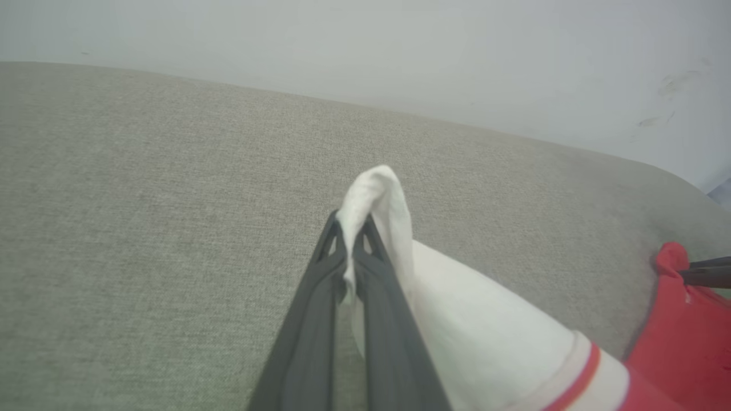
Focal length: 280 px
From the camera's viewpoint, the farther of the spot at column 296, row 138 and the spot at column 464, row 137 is the spot at column 464, row 137.
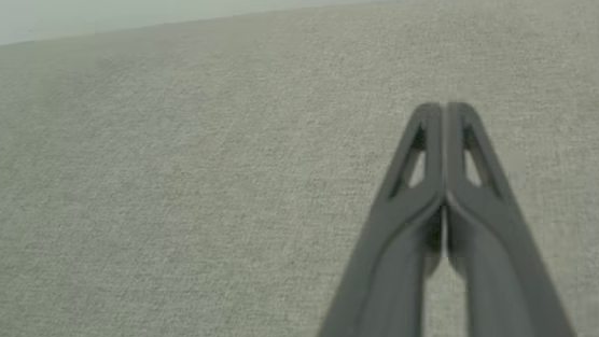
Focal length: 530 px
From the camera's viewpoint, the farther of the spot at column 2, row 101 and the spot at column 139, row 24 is the spot at column 139, row 24.
